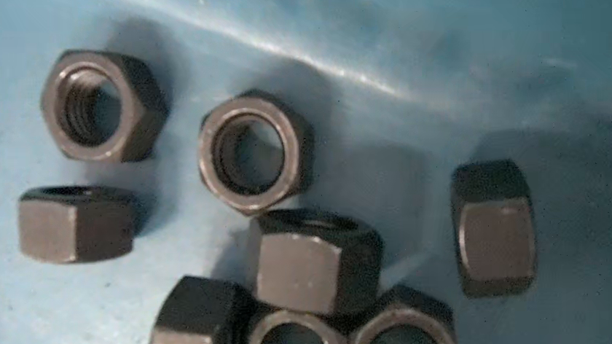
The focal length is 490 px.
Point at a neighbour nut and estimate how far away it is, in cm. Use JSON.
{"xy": [103, 100], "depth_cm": 10.4}
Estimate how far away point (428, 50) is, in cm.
8.9
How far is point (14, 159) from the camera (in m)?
0.110
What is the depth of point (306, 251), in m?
0.083
